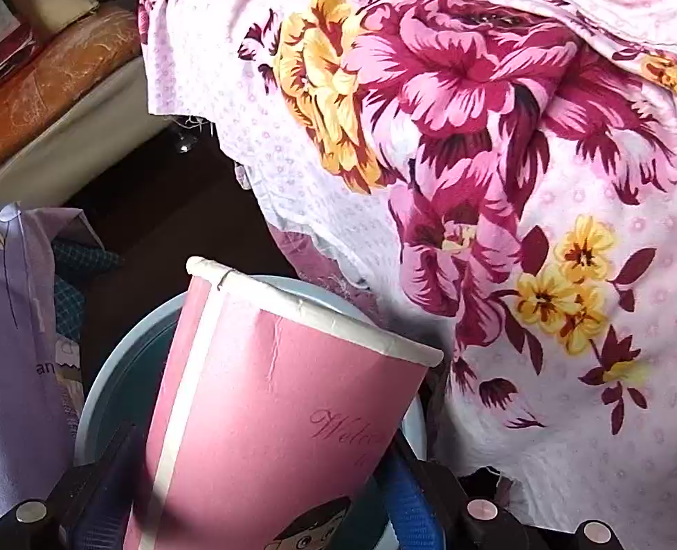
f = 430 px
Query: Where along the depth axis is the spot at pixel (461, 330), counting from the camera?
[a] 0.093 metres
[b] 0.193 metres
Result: [b]
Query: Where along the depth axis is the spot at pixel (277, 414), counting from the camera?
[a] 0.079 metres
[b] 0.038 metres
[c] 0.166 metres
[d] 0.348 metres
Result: [a]
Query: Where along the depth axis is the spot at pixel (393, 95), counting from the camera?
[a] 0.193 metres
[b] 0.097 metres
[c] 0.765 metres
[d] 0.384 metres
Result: [a]
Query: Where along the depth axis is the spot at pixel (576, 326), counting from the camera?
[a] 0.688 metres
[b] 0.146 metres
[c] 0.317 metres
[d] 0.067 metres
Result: [b]
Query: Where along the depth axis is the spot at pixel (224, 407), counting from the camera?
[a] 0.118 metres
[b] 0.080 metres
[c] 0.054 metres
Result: [b]
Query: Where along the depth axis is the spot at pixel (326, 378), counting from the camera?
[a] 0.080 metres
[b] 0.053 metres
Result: [a]
